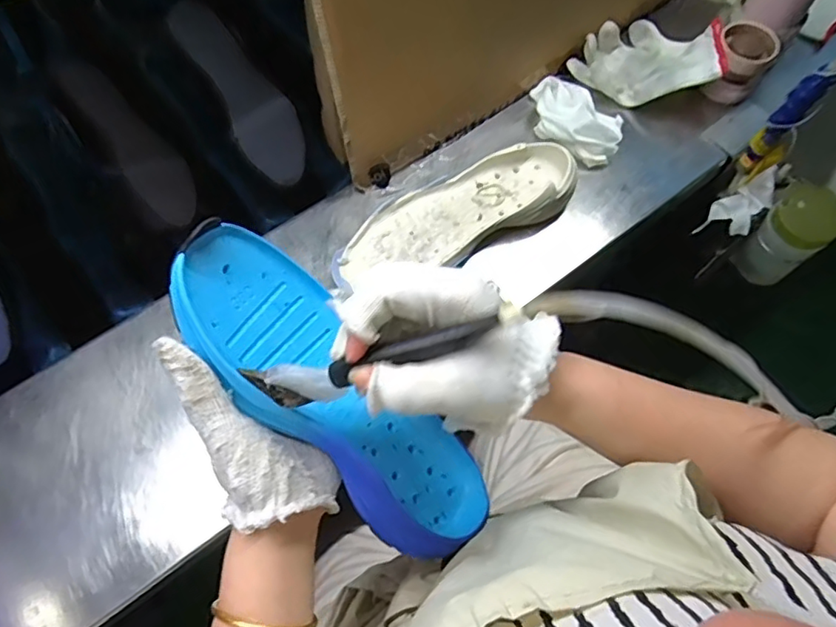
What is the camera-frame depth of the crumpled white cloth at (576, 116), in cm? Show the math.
Opposite edges: (529, 93), (618, 147)
Real size across the view: about 12.0 cm
Size in the image = sqrt((618 - 529)^2 + (147 - 93)^2) = 104 px
Focal length: about 580 px
Depth = focal length * real size / size in the image = 580 * 12.0 / 104 = 66.9 cm
